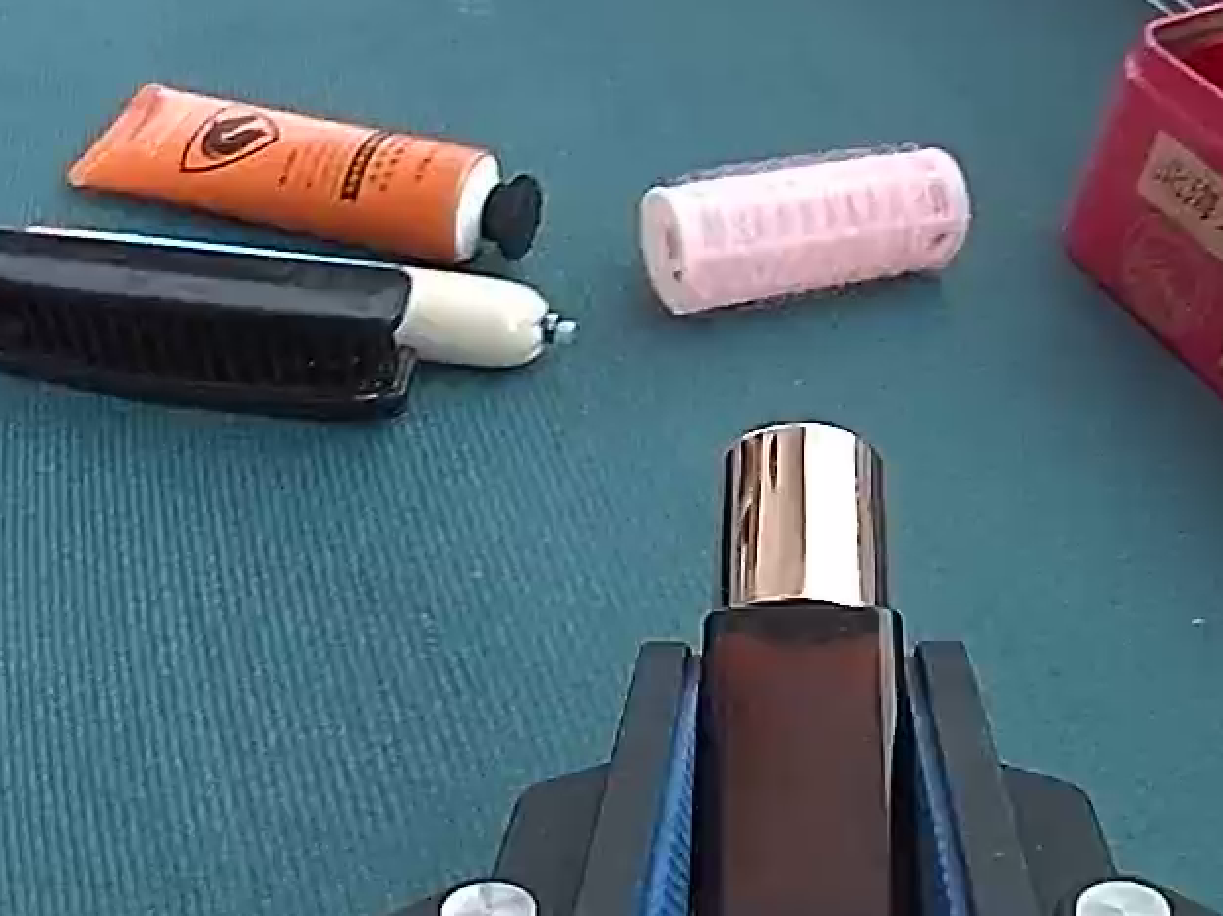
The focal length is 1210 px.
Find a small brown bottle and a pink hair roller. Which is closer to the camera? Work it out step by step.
Small brown bottle: pixel (805, 753), depth ~ 10.2 cm
Pink hair roller: pixel (805, 236), depth ~ 25.0 cm
Compare the depths: 10.2 < 25.0
Closer to the camera: small brown bottle
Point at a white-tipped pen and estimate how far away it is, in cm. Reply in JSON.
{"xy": [486, 321], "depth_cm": 22.4}
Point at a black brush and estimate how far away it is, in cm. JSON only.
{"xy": [172, 350], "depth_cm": 20.1}
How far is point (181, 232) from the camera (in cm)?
24.3
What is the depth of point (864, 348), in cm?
25.5
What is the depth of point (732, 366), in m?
0.243
